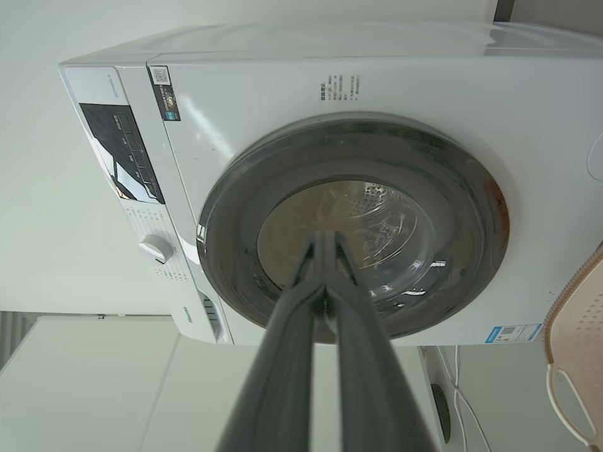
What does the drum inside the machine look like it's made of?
It seems to be made of shiny metal.
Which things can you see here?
I can see a white front-loading washing machine, part of a pinkish basket with holes, some white cables, white panels, a pale wall and a grey gripper.
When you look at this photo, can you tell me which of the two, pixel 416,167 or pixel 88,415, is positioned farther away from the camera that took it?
pixel 88,415
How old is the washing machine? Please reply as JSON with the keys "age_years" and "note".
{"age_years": null, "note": "The photo can't show how old the washing machine is."}
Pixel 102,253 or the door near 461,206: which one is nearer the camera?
the door near 461,206
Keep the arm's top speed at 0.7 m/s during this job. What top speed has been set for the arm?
0.7 m/s
